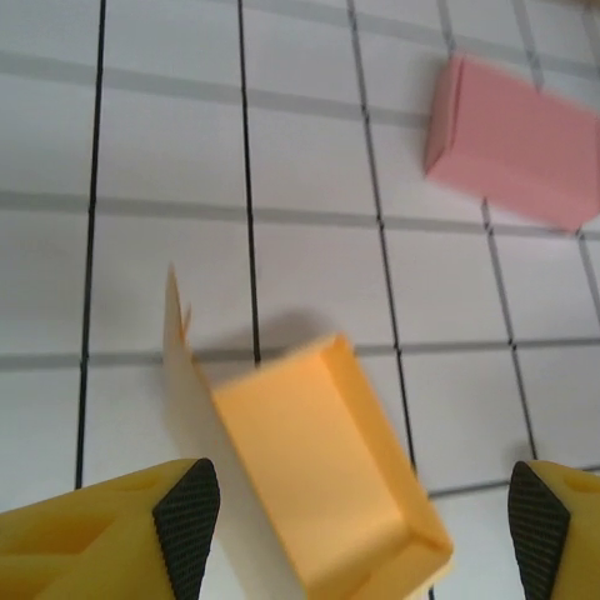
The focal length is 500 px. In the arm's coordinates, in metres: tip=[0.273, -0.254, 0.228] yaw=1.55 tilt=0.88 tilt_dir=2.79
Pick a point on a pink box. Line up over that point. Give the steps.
Pink box: pixel (511, 144)
Going straight down, the gripper lands at: (218, 482)
Offset right in the picture ≈ 0.199 m
Offset up in the picture ≈ 0.258 m
Picture right, in the arm's axes = (cos(yaw), sin(yaw)) = (cos(1.55), sin(1.55)) = (0.021, 1.000)
Picture up, in the arm's axes = (-sin(yaw), cos(yaw)) = (-1.000, 0.021)
Move = offset right × picture right + offset up × picture up = 0.199 × (0.021, 1.000) + 0.258 × (-1.000, 0.021) = (-0.254, 0.204) m
New position = tip + move = (0.273, -0.254) + (-0.254, 0.204) = (0.019, -0.050) m
Distance to move = √((-0.254)² + 0.204²) = 0.326 m
Lined up to begin with (within 0.02 m)? 0.326 ≥ 0.02, so no
